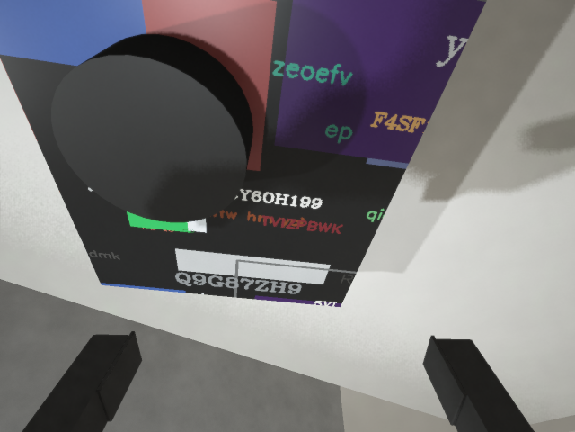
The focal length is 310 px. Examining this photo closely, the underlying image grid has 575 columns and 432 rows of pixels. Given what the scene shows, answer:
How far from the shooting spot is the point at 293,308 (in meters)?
0.232

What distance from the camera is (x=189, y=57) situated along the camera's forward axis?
84mm

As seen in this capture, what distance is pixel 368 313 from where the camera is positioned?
0.774 feet

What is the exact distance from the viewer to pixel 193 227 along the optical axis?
14.2 cm

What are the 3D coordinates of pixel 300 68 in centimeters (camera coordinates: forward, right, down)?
(9.5, 0.4, -4.5)

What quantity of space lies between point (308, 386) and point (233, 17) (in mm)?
739

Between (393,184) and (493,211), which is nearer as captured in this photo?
(393,184)

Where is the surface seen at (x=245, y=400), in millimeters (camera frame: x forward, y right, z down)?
(581, -79, 345)

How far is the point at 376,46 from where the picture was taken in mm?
91

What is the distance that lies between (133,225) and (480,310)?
9.49 inches

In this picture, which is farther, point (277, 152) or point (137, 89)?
point (277, 152)

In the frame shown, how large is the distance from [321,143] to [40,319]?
55.4 centimetres

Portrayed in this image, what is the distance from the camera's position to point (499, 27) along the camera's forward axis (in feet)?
0.355

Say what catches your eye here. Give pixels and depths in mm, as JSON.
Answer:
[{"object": "book", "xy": [309, 139], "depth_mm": 112}, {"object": "cylinder", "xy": [155, 128], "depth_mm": 86}]

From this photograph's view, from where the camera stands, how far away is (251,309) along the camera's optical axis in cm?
23.4

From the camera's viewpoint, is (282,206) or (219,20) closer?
(219,20)

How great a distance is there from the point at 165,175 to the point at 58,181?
0.062 meters

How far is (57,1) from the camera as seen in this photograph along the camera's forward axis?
8.4 cm
